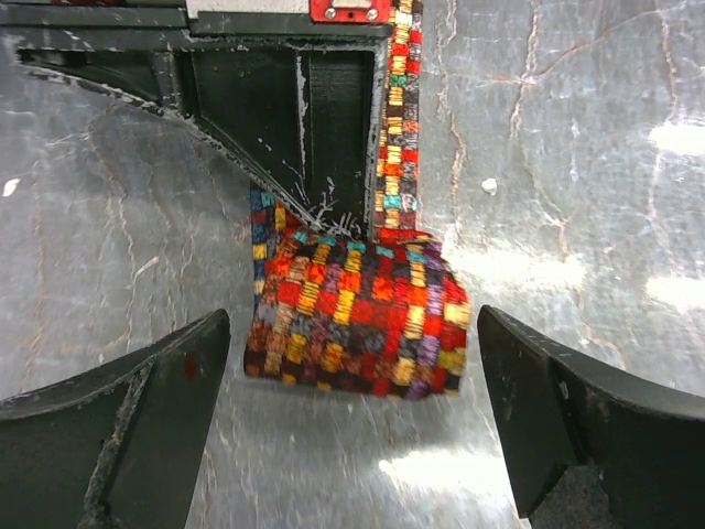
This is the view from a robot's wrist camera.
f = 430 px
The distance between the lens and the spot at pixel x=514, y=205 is 19.3 centimeters.
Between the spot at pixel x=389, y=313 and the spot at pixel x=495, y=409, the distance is 4.4 centimeters.
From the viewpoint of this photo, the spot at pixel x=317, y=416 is 17.4 centimeters away.
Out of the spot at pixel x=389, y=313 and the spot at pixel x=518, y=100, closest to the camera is the spot at pixel x=389, y=313.
